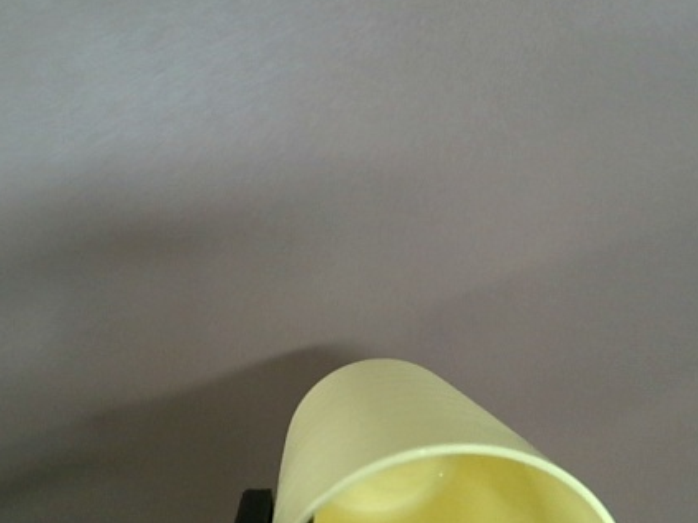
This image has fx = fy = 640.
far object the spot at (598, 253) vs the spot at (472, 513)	The spot at (598, 253).
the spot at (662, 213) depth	10.9 inches.
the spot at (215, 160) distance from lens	8.7 inches.
